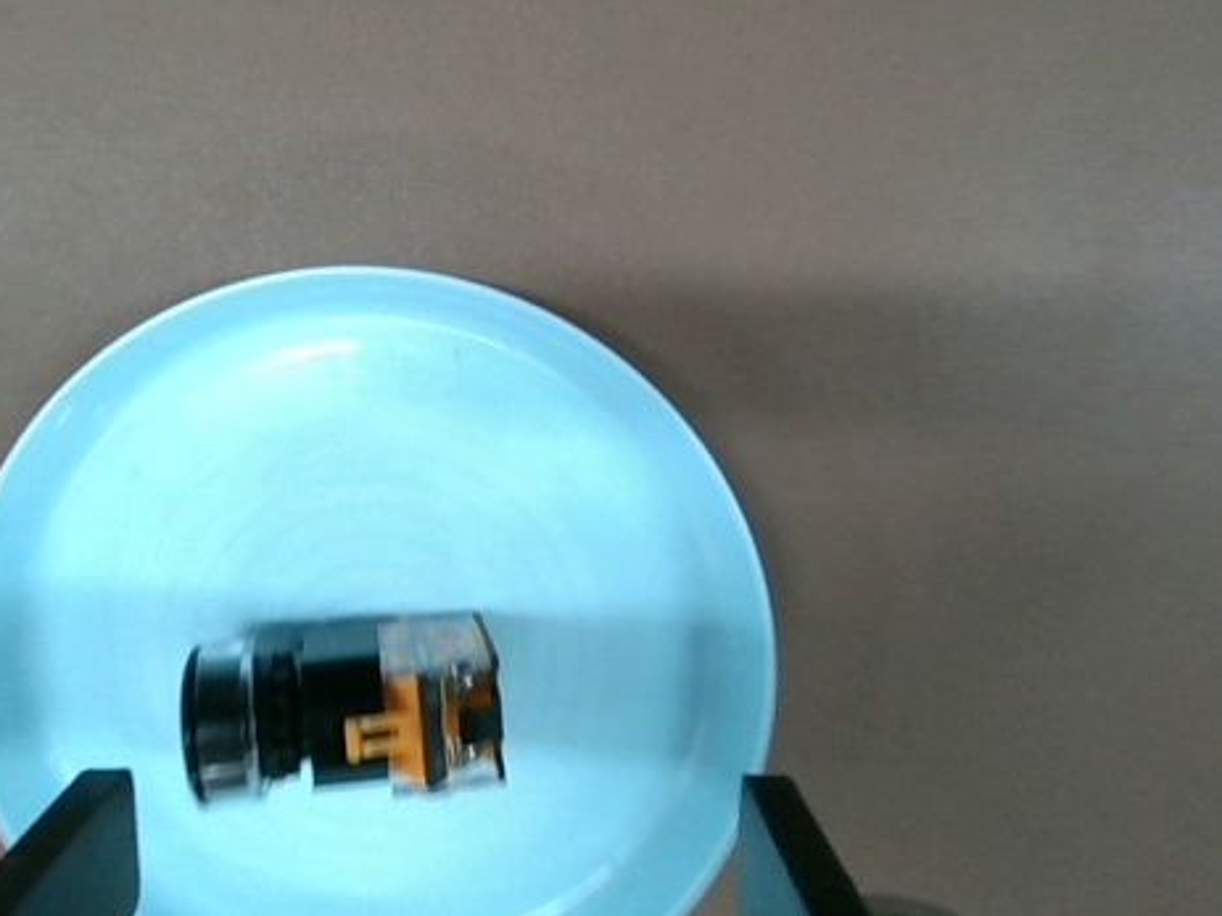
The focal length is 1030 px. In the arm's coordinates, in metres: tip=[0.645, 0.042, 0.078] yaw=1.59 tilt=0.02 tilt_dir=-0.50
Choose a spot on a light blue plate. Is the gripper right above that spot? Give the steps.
Light blue plate: at (22, 516)
Going straight down, the gripper lands at: (455, 713)
Error right in the picture ≈ -0.096 m
Error up in the picture ≈ 0.042 m
Picture right, in the arm's axes = (cos(yaw), sin(yaw)) = (cos(1.59), sin(1.59)) = (-0.019, 1.000)
Picture up, in the arm's axes = (-sin(yaw), cos(yaw)) = (-1.000, -0.019)
Move = error right × picture right + error up × picture up = -0.096 × (-0.019, 1.000) + 0.042 × (-1.000, -0.019) = (-0.040, -0.097) m
Target = tip + move = (0.645, 0.042) + (-0.040, -0.097) = (0.605, -0.055) m
Distance to move = √((-0.040)² + (-0.097)²) = 0.105 m
Lined up (within 0.02 m)? 0.105 ≥ 0.02, so no
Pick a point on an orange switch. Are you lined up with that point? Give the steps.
Orange switch: at (349, 711)
Going straight down, the gripper lands at: (455, 713)
Error right in the picture ≈ -0.022 m
Error up in the picture ≈ 0.001 m
Picture right, in the arm's axes = (cos(yaw), sin(yaw)) = (cos(1.59), sin(1.59)) = (-0.019, 1.000)
Picture up, in the arm's axes = (-sin(yaw), cos(yaw)) = (-1.000, -0.019)
Move = error right × picture right + error up × picture up = -0.022 × (-0.019, 1.000) + 0.001 × (-1.000, -0.019) = (-0.001, -0.022) m
Target = tip + move = (0.645, 0.042) + (-0.001, -0.022) = (0.644, 0.020) m
Distance to move = √((-0.001)² + (-0.022)²) = 0.022 m
Lined up (within 0.02 m)? 0.022 ≥ 0.02, so no
